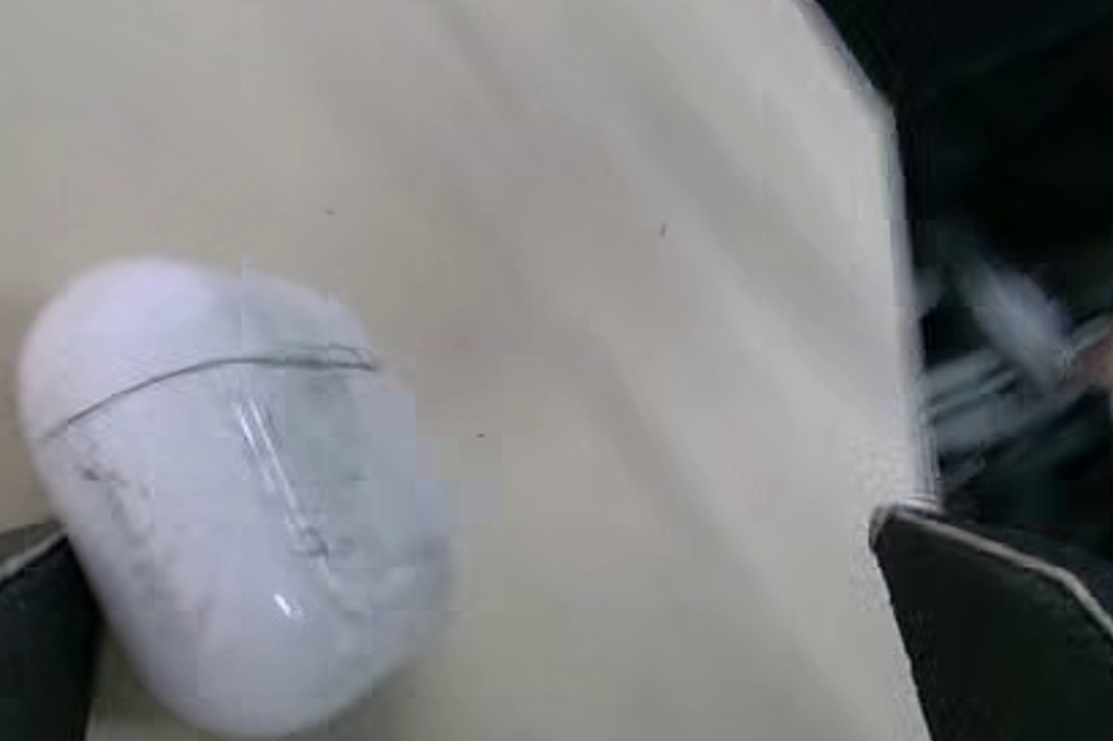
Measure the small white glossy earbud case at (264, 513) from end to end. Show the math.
Real span ≈ 4.2 cm
Edge pixels: (136, 260), (358, 698)
Apparent span = √((358 − 136)² + (698 − 260)²) = 491 px
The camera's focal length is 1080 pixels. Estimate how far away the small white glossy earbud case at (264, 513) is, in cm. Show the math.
Distance from the camera = focal length × real span / apparent span = 1080 × 4.2 / 491 = 9.2 cm
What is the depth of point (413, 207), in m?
0.163
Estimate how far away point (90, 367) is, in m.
0.085
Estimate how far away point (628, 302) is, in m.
0.202
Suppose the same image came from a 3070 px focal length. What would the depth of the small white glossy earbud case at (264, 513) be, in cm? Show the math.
Distance from the camera = focal length × real span / apparent span = 3070 × 4.2 / 491 = 26.3 cm
